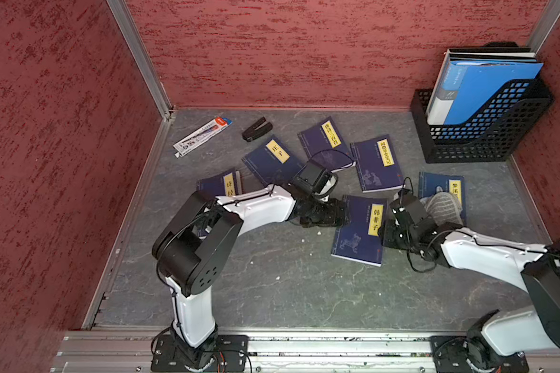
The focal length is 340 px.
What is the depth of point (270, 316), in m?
0.808
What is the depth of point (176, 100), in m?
1.250
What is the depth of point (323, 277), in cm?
86.7
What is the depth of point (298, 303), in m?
0.827
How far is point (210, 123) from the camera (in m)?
1.176
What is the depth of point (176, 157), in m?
1.094
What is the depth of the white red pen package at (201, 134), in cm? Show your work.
Physical span ≈ 20.6 cm
Edges: (174, 151), (228, 117)
Span in the image = √((228 − 174)² + (151 − 117)²) = 64 px
Distance from the camera = focal length × physical span ÷ span in the image = 340 × 20.6 ÷ 64 = 109.4 cm
